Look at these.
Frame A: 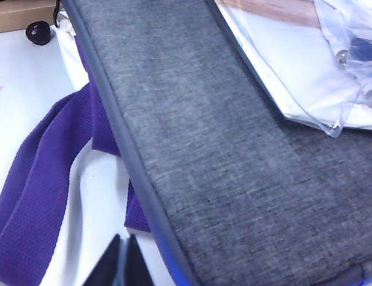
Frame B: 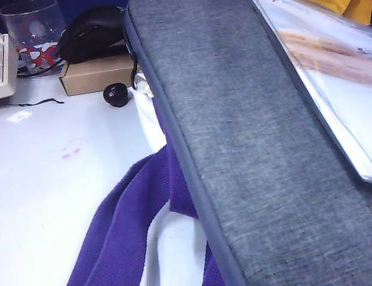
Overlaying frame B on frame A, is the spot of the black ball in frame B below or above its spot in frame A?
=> below
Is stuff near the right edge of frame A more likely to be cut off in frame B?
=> yes
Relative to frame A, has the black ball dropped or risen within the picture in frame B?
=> dropped
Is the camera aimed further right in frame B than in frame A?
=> no
